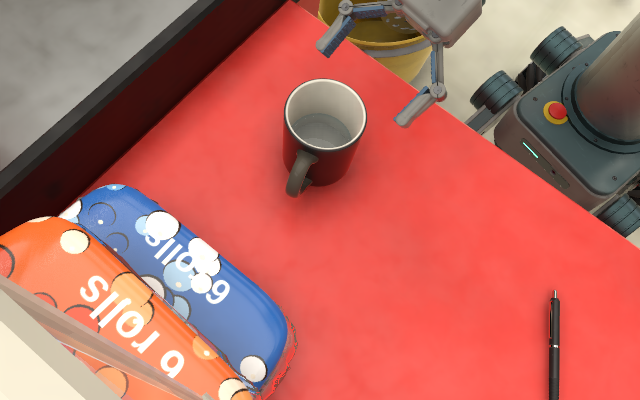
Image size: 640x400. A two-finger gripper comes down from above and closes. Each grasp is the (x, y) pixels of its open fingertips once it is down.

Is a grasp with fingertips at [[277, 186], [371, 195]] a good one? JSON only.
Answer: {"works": false, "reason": "off_balance"}

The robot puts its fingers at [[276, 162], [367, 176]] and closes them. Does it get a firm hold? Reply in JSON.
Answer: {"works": false, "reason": "slips"}

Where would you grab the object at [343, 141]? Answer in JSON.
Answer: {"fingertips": [[277, 141], [367, 142]]}

